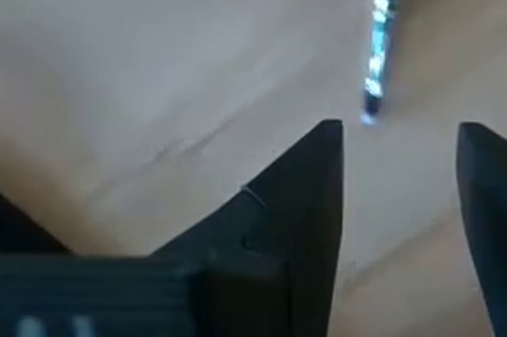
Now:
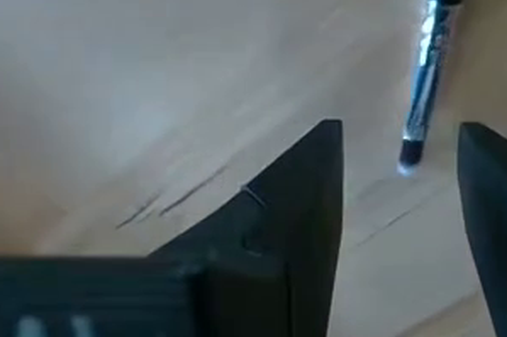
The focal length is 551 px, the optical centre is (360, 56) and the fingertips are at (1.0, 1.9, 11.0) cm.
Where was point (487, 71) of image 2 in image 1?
[429, 42]
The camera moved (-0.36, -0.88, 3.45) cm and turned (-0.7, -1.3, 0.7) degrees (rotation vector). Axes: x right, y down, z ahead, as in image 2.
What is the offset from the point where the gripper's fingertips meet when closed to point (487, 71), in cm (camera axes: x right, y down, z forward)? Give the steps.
Same point in image 1: (429, 42)
Lens distortion: small
With the camera's turn undone = (429, 42) rotated by (0.7, 1.3, -0.7) degrees = (442, 34)
Disparity in x = 442 - 487 = -45 px
Pixels from centre = 442 - 360 = 82 px
Depth = (focal length * move right - pixels from centre * move ahead) / disparity = (551 * (-0.36) - 82 * 3.45) / (-45) = (-198.36 - 282.9) / (-45) = -481.26 / (-45) = 10.7 cm
Right of the camera = (x - centre x) * depth / focal length = (487 - 360) * 10.7 / 551 = 2.5 cm
Down from the camera = (y - centre y) * depth / focal length = (71 - 56) * 10.7 / 551 = 0.3 cm
From the fingertips = (right, down, depth) - fingertips = (2.5, 0.3, 10.7) - (1.0, 1.9, 11.0) = (1.5, -1.6, -0.3) cm
Between the fingers? maybe
